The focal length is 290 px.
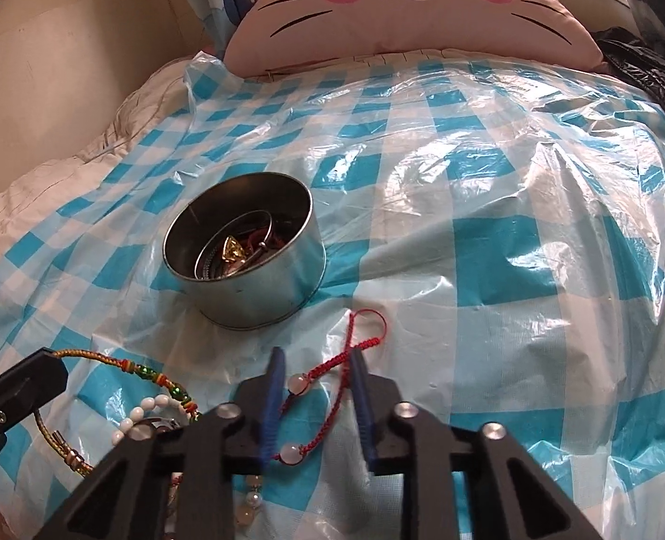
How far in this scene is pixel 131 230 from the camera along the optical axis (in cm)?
27.3

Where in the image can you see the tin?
[245, 263]

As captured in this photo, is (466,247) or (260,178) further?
(260,178)

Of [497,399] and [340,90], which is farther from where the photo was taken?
[340,90]

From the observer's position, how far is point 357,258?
0.589 ft

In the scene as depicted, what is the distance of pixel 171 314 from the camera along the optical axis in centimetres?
17.8

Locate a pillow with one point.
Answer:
[410,12]

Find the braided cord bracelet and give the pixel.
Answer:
(94, 357)

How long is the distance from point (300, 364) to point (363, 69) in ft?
2.296

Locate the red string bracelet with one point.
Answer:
(325,385)

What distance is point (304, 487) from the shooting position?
9.1 centimetres

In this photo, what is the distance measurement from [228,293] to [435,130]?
0.265 metres

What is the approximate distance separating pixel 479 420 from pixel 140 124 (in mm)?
757

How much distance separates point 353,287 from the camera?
16.5 cm

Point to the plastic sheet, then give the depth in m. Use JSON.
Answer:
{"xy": [480, 233], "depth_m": 0.153}

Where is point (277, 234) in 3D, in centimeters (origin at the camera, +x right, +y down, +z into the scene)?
(-3.6, -2.3, 18.6)

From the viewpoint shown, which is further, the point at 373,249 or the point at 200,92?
the point at 200,92

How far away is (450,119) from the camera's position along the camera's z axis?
292mm

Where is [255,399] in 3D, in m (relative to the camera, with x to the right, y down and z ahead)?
(-0.024, 0.041, 0.083)

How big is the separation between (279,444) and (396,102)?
443 mm

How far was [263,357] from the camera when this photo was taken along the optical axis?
14.9cm

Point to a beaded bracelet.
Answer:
(145, 375)

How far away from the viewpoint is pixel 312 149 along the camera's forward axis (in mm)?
287
